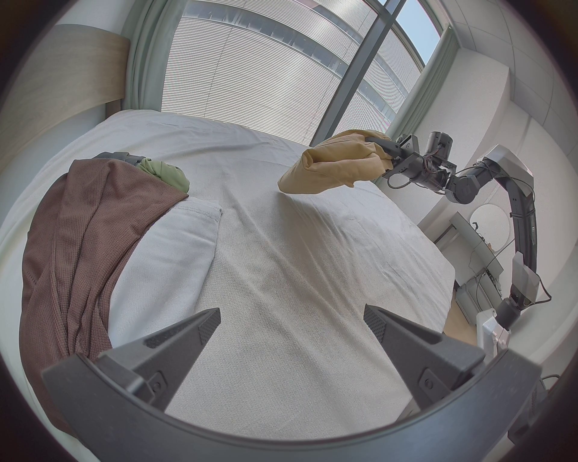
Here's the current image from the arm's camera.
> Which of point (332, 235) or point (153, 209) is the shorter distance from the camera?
point (153, 209)
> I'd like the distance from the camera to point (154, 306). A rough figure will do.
120 millimeters
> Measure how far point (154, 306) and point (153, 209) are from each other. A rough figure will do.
136 millimeters
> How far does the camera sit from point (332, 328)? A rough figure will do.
209 millimeters
